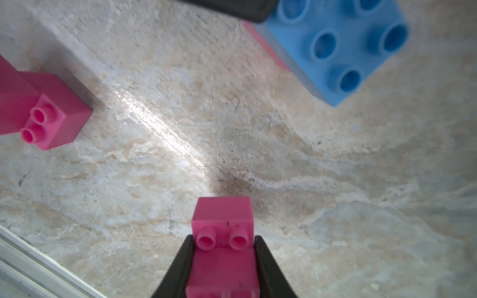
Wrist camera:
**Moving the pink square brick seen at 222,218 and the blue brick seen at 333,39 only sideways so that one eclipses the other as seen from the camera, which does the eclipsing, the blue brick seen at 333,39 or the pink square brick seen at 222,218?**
the blue brick

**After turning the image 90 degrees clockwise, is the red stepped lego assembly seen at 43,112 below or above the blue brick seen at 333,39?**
above

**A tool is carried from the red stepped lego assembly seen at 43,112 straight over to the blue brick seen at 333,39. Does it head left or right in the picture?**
right

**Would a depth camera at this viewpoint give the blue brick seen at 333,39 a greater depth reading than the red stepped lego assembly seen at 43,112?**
no

